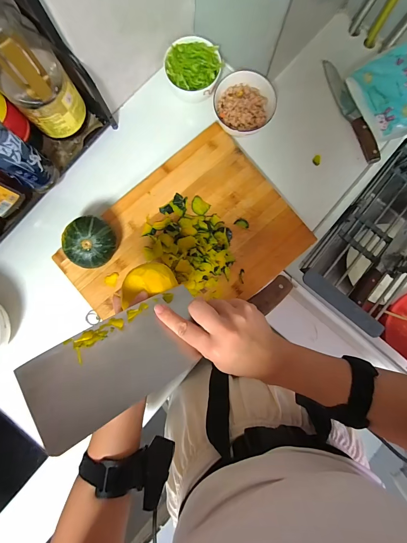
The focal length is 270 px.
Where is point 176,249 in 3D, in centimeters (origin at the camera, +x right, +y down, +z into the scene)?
(-4.9, -4.0, 50.2)

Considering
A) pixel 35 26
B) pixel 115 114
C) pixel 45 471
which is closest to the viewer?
pixel 35 26

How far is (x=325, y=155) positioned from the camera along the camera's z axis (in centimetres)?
55.4

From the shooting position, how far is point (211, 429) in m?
0.359

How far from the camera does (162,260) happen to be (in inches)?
20.15

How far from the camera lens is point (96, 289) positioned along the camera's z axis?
520 mm

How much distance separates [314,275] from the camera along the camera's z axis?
546 millimetres

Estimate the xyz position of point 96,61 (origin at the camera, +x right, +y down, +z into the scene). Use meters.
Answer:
(-0.168, -0.329, 0.427)

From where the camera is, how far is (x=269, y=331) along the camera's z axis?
0.998 ft

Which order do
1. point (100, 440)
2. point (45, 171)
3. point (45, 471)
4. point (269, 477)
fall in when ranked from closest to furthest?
point (269, 477), point (100, 440), point (45, 171), point (45, 471)

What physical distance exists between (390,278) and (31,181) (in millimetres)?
762

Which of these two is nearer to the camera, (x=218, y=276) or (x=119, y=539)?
(x=119, y=539)

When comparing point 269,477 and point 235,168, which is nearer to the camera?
point 269,477

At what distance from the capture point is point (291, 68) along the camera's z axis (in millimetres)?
557

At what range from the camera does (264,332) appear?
0.980ft

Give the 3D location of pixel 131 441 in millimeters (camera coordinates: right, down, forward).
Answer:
(-84, 199, 320)

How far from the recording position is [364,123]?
531 millimetres

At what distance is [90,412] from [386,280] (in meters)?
0.668

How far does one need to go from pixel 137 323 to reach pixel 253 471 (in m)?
0.206

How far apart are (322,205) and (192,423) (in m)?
0.464

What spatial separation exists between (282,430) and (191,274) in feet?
0.918

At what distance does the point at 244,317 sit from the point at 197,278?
9.49 inches

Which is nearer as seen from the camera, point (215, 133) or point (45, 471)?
point (215, 133)
